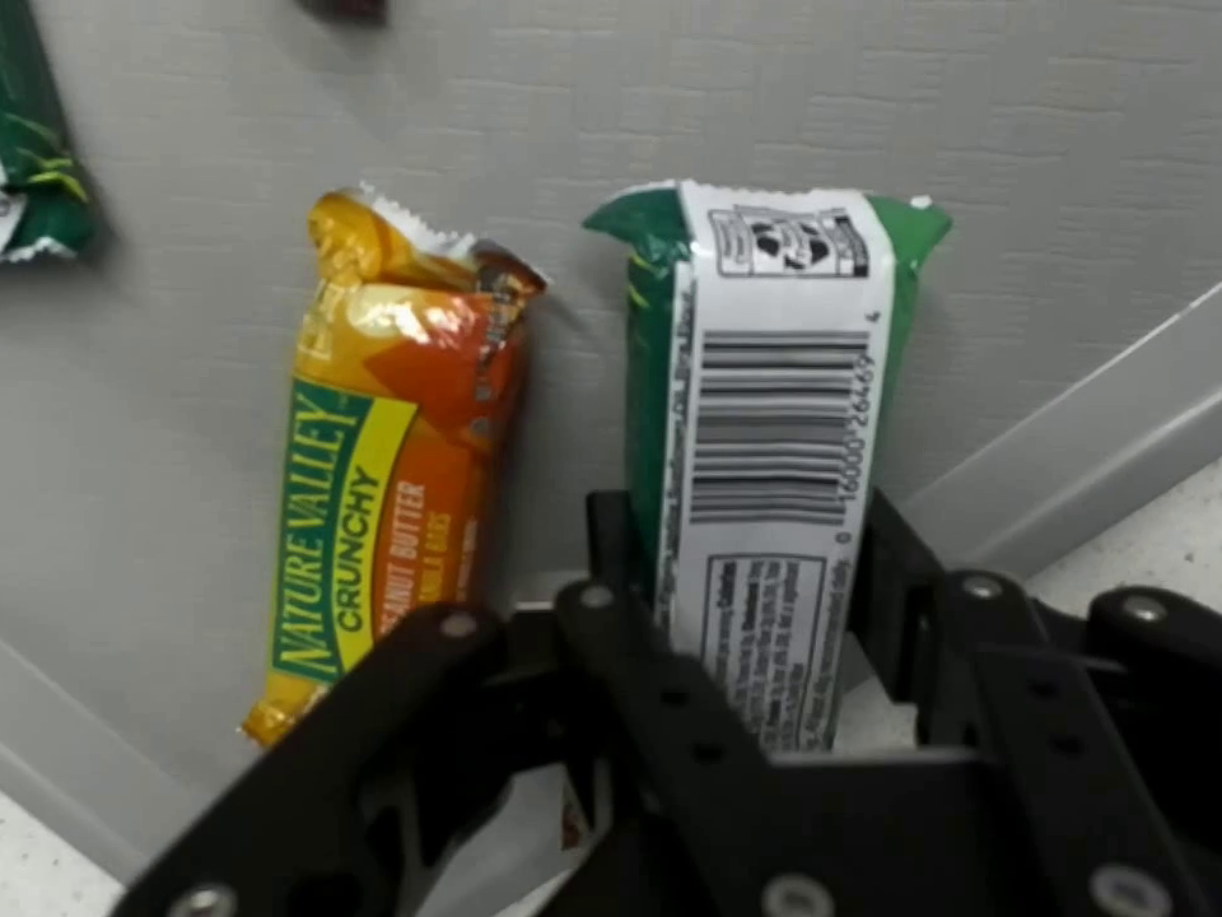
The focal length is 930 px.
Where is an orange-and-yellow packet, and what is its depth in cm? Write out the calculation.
Position in the image: (407, 367)
Opposite edges: (286, 462), (490, 489)
Size in pixels = √((490 − 286)² + (489 − 462)²) = 206 px
True size ≈ 3.9 cm
Depth = focal length × true size ÷ size in pixels = 930 × 3.9 ÷ 206 = 17.6 cm
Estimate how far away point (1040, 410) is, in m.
0.185
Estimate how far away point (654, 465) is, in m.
0.141
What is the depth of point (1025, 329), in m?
0.179
